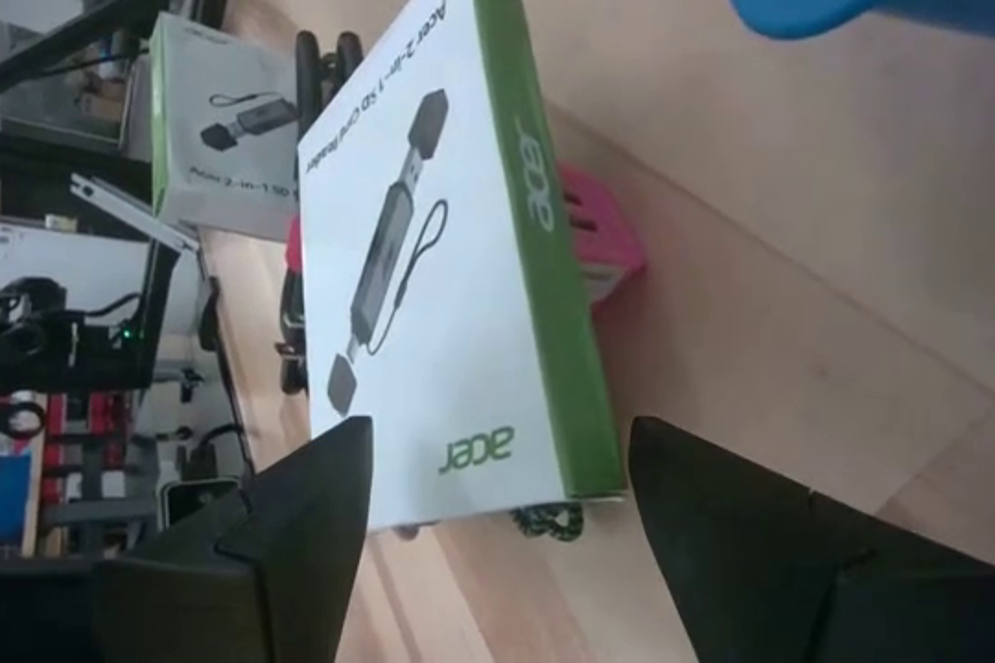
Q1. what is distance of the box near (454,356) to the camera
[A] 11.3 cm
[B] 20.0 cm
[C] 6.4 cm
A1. A

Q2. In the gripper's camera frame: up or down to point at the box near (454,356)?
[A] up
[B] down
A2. A

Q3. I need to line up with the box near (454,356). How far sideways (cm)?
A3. left 0.9 cm

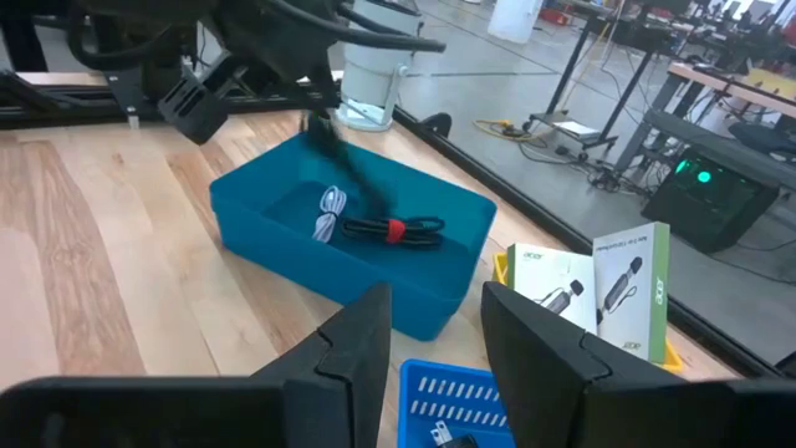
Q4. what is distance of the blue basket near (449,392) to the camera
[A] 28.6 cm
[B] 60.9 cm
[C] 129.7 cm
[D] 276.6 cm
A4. A

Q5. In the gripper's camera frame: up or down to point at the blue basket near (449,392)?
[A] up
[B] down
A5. B

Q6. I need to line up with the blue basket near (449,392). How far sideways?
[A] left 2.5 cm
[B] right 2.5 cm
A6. B

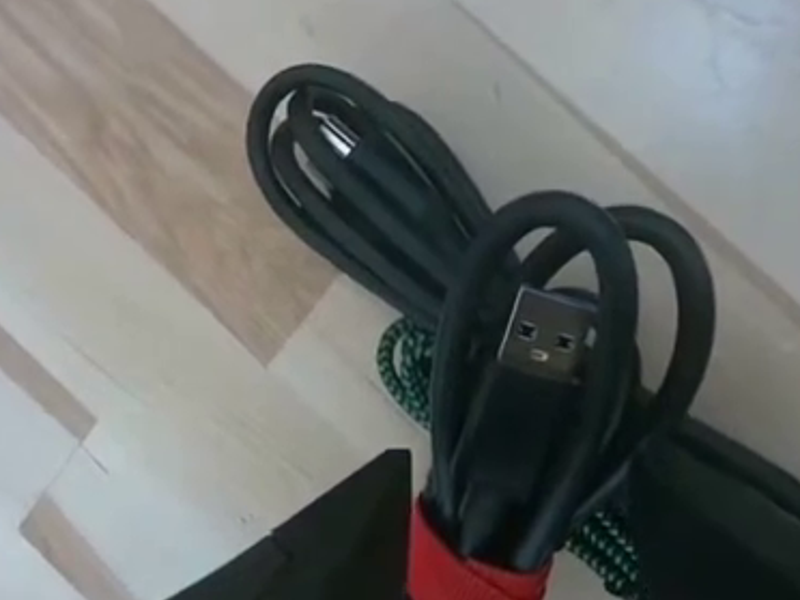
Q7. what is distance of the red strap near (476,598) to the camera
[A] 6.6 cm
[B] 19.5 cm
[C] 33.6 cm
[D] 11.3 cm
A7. D

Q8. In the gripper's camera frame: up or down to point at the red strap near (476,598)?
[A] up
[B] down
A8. B

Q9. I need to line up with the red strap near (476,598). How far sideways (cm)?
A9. left 0.7 cm

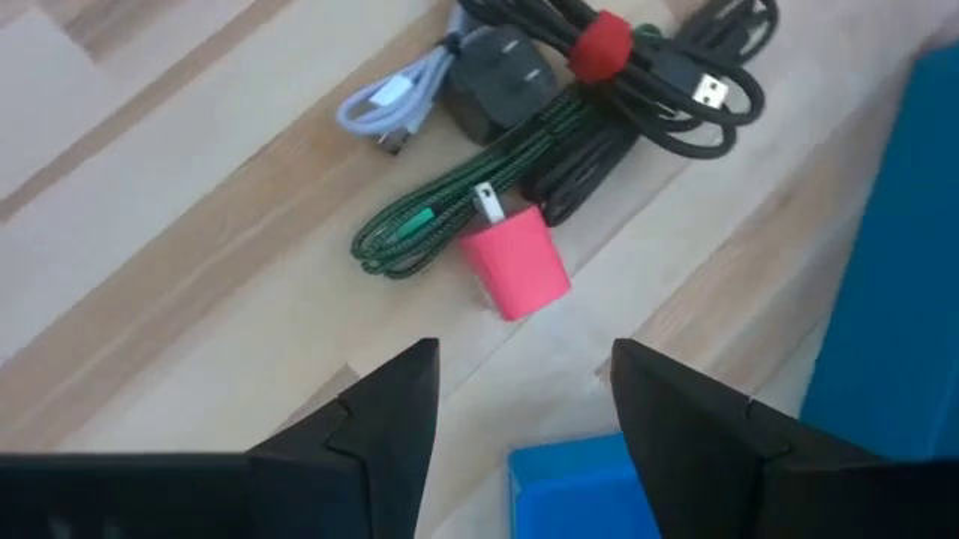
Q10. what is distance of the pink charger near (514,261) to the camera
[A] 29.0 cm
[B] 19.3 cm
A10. B

